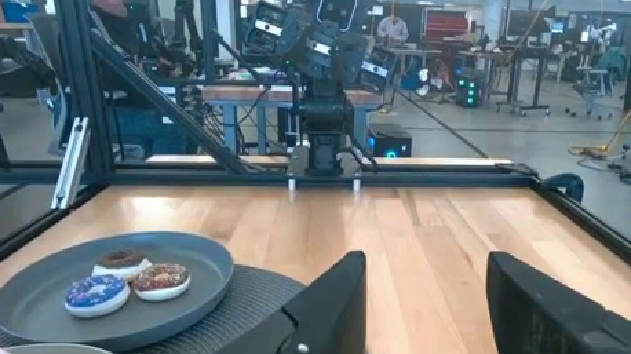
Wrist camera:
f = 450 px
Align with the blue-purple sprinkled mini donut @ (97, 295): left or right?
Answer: left
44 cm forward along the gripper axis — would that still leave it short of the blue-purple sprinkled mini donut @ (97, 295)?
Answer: no
